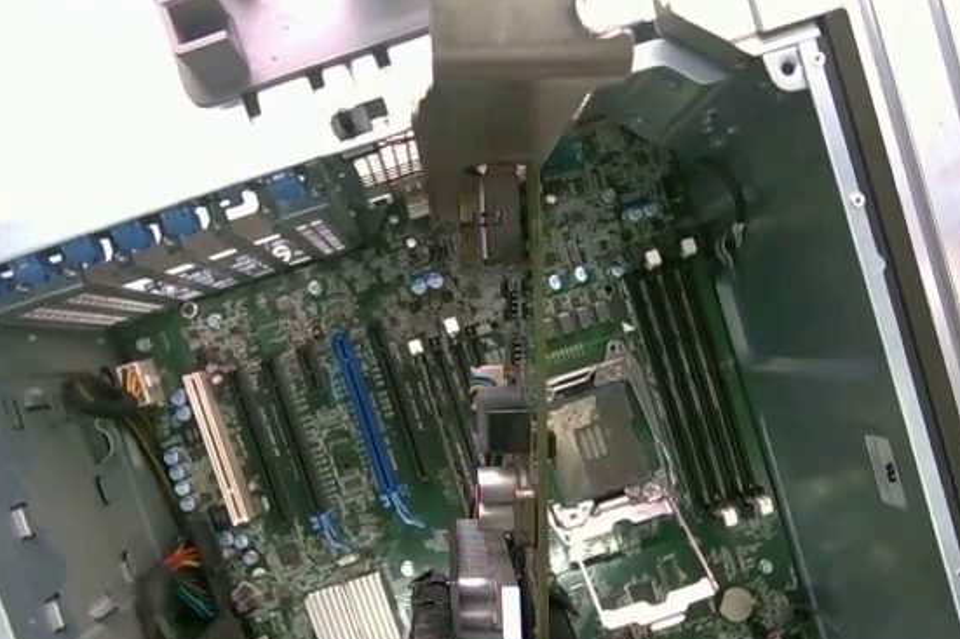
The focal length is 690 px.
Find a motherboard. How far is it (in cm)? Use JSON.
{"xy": [314, 399], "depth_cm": 38.1}
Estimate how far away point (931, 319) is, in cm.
23.3
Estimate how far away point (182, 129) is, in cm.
39.1
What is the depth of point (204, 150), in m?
0.228
